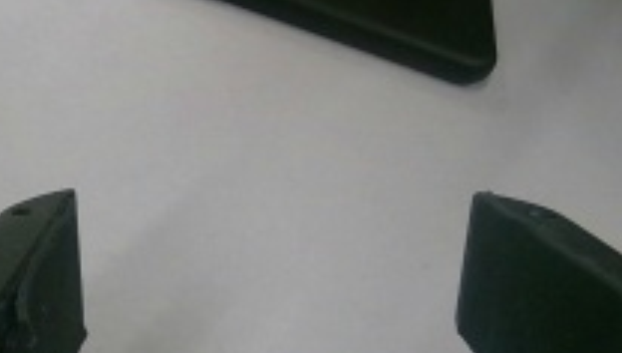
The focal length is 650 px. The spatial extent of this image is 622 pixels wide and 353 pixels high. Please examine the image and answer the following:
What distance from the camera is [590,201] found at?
23.6 cm

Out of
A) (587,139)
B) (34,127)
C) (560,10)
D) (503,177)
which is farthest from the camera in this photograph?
(560,10)

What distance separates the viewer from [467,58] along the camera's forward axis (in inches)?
9.30

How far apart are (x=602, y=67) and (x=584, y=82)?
0.055 ft

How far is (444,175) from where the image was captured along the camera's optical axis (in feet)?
0.706

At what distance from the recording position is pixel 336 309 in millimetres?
172

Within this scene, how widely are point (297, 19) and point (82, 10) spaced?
0.232 ft

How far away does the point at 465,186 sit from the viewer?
216 mm

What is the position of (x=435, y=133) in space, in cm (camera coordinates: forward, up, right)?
(22.4, 1.4, 3.9)

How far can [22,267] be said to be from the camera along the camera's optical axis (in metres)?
0.073

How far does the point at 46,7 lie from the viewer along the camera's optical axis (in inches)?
7.37

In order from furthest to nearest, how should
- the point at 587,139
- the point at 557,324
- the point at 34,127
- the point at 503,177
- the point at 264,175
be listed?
the point at 587,139, the point at 503,177, the point at 264,175, the point at 34,127, the point at 557,324

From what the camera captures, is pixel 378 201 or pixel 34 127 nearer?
pixel 34 127

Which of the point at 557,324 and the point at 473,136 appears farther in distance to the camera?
the point at 473,136

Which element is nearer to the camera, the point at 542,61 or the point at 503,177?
the point at 503,177

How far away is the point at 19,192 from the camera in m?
0.152

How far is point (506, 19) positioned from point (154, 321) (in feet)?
0.639

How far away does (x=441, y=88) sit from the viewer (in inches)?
9.34

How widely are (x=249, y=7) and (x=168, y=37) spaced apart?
0.032 m

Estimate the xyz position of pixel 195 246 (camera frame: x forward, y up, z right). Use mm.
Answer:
(165, -18, -30)

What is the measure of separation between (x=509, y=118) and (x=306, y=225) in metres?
0.098

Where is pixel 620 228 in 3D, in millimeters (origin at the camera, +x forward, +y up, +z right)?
(235, -18, 102)

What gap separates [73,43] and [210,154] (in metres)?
0.052
